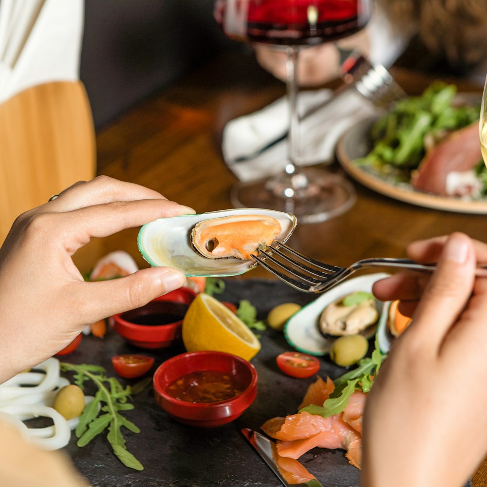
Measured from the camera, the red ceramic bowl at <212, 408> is 58.9 cm away.
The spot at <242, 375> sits 62.7 cm from the camera.
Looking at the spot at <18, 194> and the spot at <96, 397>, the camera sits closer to the spot at <96, 397>.
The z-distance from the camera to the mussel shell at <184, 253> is 58.5 cm.
